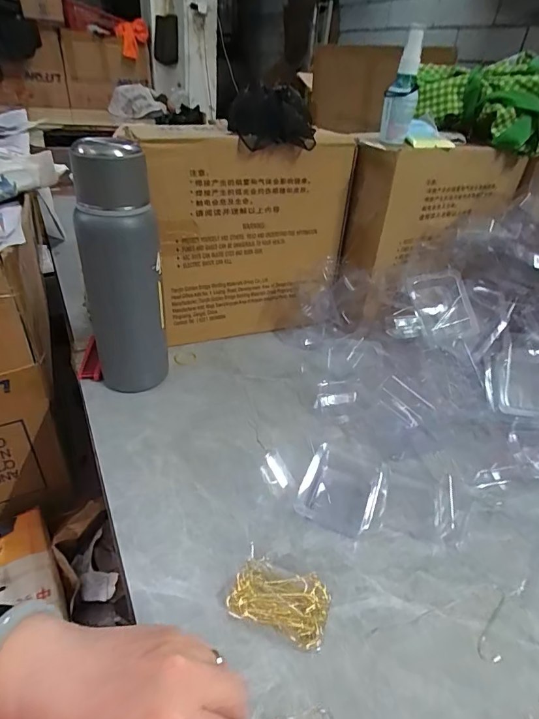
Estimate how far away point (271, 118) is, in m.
0.464
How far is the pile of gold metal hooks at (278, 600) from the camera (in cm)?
32.3
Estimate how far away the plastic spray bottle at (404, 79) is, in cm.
50.1
